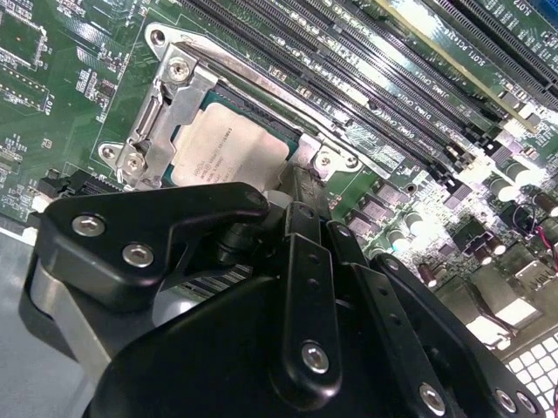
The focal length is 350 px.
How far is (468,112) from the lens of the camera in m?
0.14

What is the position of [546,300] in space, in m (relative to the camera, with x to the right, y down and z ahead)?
(0.133, 0.046, 0.169)

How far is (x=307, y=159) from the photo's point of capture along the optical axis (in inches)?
6.00

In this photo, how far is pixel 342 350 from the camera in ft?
0.25

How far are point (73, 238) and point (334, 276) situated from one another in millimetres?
71

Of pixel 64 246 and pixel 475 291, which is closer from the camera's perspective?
pixel 64 246

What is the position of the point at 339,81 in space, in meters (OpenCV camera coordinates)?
(0.025, -0.051, 0.139)

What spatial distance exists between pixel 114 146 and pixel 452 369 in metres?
0.15

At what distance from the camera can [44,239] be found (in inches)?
2.63

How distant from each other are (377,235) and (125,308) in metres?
0.14

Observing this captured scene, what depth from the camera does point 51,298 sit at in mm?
71

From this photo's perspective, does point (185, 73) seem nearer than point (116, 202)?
No

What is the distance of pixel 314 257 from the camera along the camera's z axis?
0.308ft

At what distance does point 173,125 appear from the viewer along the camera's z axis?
0.471 ft

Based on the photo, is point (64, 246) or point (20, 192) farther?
point (20, 192)

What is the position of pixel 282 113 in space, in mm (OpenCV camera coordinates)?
(2, -39, 144)

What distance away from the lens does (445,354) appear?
0.09 metres

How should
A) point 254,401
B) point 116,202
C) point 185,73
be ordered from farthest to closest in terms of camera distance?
point 185,73 > point 116,202 > point 254,401

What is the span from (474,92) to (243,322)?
0.13m

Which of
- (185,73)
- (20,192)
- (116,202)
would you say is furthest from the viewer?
(20,192)

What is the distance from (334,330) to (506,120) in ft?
0.37

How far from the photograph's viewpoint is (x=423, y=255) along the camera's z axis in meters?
0.19

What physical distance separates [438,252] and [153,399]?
16.9cm
